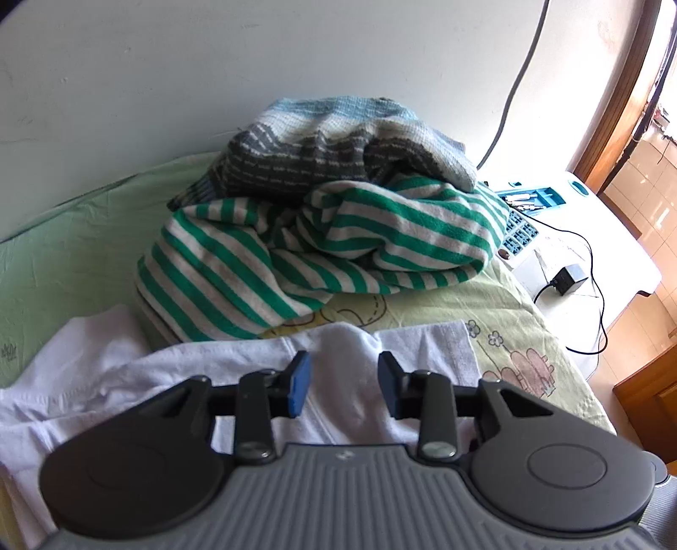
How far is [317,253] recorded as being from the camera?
0.810 feet

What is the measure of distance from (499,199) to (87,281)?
17.77 inches

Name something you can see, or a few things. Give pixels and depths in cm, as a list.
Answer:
- green-and-white striped garment (321, 249): 23.2 cm

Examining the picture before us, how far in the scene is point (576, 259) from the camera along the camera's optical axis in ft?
1.782

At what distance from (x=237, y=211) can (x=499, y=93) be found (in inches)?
22.89

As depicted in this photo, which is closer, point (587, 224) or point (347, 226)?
point (347, 226)

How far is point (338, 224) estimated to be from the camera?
220 millimetres

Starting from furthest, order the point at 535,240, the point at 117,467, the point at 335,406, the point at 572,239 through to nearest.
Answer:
the point at 572,239 > the point at 535,240 > the point at 335,406 > the point at 117,467

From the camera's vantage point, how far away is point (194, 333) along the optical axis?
0.646 ft

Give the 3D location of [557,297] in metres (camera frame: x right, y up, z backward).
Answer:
(0.367, -0.028, -0.470)

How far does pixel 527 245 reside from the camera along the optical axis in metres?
0.489

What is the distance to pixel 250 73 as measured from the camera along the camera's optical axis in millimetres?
314

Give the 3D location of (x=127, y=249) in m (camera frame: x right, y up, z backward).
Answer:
(-0.229, 0.033, -0.266)

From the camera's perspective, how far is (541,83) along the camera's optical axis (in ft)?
1.699

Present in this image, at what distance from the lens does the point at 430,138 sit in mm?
245

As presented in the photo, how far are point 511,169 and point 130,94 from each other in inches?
32.93

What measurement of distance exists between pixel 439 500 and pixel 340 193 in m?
0.203

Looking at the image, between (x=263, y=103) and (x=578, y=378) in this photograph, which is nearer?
(x=578, y=378)
